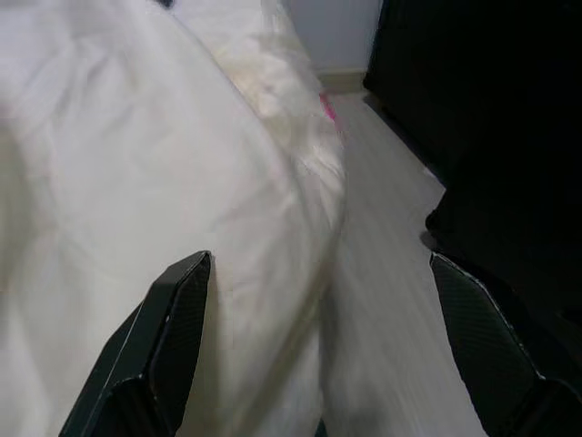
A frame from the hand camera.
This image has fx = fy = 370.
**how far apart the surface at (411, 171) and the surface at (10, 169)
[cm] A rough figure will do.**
88

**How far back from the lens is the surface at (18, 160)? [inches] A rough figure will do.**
5

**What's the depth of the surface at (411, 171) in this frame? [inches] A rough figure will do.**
36

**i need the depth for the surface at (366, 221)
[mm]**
799

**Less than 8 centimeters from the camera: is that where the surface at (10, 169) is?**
No.

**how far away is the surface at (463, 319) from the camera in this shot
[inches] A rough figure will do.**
4

